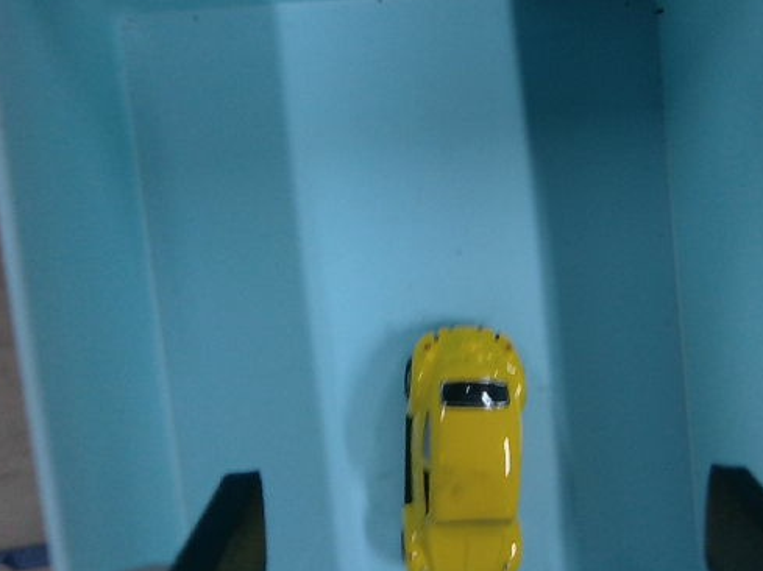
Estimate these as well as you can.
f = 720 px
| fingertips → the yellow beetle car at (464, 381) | 10.8 centimeters. |
